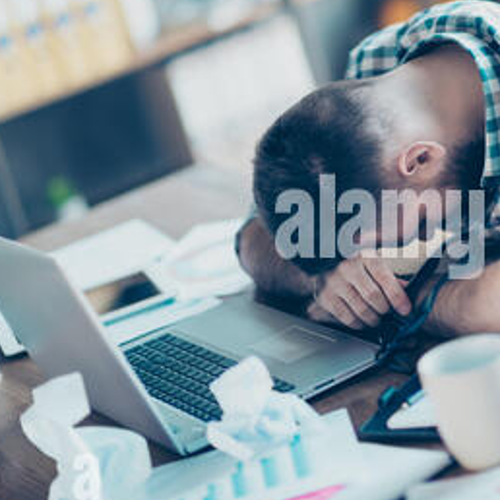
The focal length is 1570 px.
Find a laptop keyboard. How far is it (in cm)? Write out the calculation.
Location: (183, 375)
Endpoints: (126, 355), (291, 390)
Apparent span = √((291 − 126)² + (390 − 355)²) = 169 px
Actual span ≈ 16.4 cm
Distance = focal length × actual span ÷ apparent span = 1570 × 16.4 ÷ 169 = 152.4 cm
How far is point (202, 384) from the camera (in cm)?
148.7
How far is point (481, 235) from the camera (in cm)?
161.4
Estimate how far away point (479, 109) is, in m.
1.575
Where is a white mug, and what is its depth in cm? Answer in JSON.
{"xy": [483, 398], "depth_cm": 116.9}
